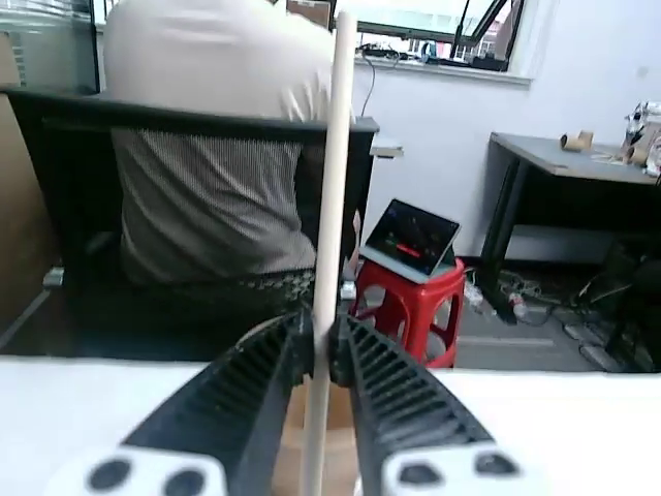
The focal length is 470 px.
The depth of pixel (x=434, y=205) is 2.1 metres.
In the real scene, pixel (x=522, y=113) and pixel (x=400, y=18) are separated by 0.6 metres, point to point.
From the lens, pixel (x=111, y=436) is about 0.4 metres away.
